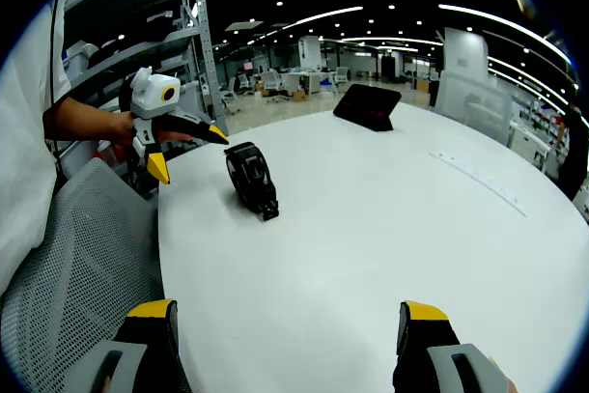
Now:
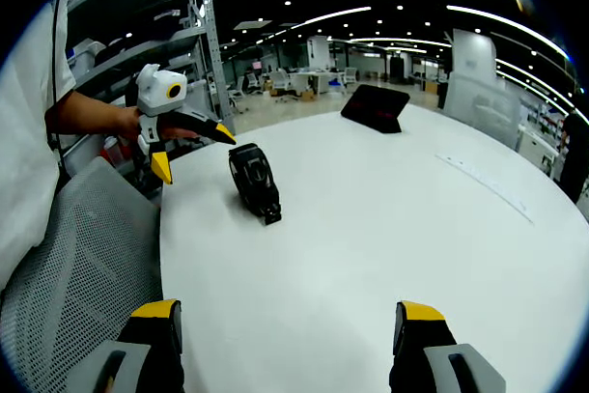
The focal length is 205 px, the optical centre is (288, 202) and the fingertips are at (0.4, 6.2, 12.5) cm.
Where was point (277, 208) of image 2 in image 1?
[274, 204]
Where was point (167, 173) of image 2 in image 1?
[164, 173]
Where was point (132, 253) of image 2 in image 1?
[130, 253]
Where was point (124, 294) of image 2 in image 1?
[121, 295]
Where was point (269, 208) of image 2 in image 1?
[267, 204]
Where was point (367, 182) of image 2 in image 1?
[362, 178]
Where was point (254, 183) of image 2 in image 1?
[252, 181]
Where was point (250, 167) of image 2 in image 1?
[248, 165]
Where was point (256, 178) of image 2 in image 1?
[254, 175]
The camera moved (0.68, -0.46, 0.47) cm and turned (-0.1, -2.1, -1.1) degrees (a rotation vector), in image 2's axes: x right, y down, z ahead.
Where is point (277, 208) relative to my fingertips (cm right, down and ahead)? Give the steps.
In image 1: (274, 204)
Lens distortion: small
With the camera's turn undone = (274, 204) rotated by (0.1, 2.1, 1.1) degrees = (282, 203)
Shift in x = 282 − 277 = 5 px, too small to triangulate
Depth by eye ≈ 27.1 cm
Right of the camera = (x − centre x) × depth / focal length = (277 − 288) × 27.1 / 205 = -1.5 cm
Down from the camera = (y − centre y) × depth / focal length = (208 − 202) × 27.1 / 205 = 0.8 cm
Offset = (right, down, depth) − fingertips = (-1.5, 0.8, 27.1) − (0.4, 6.2, 12.5) = (-1.9, -5.4, 14.6) cm
Between the fingers? no
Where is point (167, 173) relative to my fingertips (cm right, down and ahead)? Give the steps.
In image 1: (164, 173)
Lens distortion: too large to triangulate
Depth by eye ≈ 25.9 cm
Right of the camera ≈ -17.6 cm
Down from the camera ≈ -4.2 cm
Offset = (right, down, depth) − fingertips = (-17.6, -4.2, 25.9) − (0.4, 6.2, 12.5) = (-18.0, -10.4, 13.4) cm
Between the fingers? no
